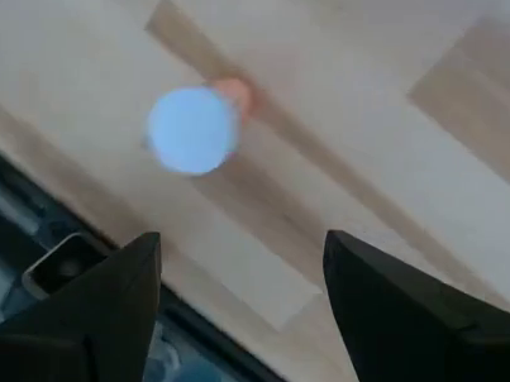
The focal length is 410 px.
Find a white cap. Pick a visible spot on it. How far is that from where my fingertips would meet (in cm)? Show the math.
Where the fingertips would meet: at (243, 248), depth ~ 10.9 cm
White cap: at (194, 115), depth ~ 11.8 cm
Forward = object depth - fingertip depth = 11.8 - 10.9 = 0.9 cm
Right of the fingertips ~ -1.3 cm
Down from the fingertips ~ -3.7 cm
Distance = sqrt(forward**2 + right**2 + down**2) = sqrt(0.9**2 + (-1.3)**2 + (-3.7)**2) = 4.0 cm
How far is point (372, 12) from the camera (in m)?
0.150
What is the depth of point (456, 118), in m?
0.155
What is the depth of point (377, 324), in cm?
7.8
